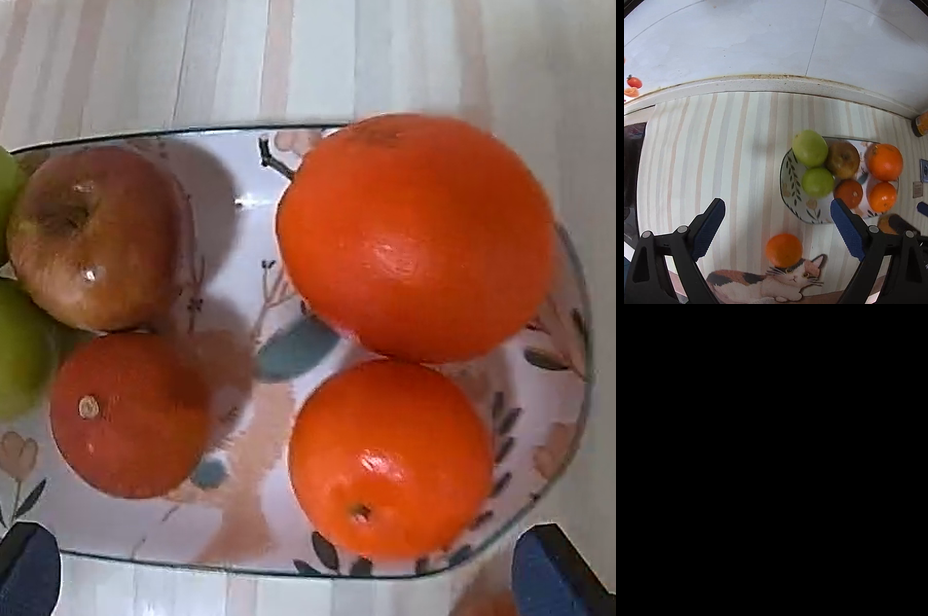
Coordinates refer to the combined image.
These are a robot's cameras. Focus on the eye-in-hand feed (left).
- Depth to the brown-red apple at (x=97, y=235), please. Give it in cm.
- 18.6 centimeters
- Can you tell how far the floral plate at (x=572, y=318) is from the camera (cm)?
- 20.3 centimeters
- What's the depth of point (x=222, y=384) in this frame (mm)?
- 229 millimeters
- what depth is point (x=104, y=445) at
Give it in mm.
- 177 millimeters
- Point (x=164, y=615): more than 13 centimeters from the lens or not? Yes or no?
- yes
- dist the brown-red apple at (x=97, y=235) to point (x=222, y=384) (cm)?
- 7.4 centimeters
